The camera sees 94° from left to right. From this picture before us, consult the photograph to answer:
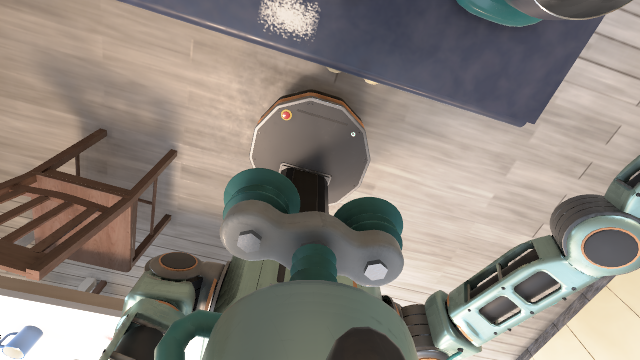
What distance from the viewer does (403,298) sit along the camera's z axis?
2.192 metres

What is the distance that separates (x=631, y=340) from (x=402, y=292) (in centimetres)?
130.6

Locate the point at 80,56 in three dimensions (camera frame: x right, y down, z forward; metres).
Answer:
(-1.143, -0.590, 1.433)

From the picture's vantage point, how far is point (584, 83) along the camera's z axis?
4.854 feet

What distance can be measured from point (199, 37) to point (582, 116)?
6.417 feet

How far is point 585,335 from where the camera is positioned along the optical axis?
200.5 centimetres

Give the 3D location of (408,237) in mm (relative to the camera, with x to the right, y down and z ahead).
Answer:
(569, 370, 1930)

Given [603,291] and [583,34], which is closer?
[583,34]

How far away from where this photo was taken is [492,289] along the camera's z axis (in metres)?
0.488

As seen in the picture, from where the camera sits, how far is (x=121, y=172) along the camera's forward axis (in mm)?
1721

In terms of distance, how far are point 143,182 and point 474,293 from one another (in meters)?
1.385

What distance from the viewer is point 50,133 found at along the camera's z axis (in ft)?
5.294

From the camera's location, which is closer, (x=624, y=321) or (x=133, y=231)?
(x=133, y=231)

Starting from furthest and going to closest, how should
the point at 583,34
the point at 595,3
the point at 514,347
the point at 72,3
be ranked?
the point at 514,347 > the point at 72,3 > the point at 583,34 > the point at 595,3

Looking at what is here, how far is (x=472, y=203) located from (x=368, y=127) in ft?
2.669

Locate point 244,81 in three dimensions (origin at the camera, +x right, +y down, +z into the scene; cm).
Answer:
(-37.3, -48.7, 148.3)

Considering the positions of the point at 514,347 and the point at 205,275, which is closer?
the point at 205,275

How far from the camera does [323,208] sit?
1.177 m

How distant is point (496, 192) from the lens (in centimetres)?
177.1

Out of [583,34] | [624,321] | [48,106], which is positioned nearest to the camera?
[583,34]

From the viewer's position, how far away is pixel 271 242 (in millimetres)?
108

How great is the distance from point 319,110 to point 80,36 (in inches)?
46.17

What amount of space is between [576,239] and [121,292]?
8.596ft
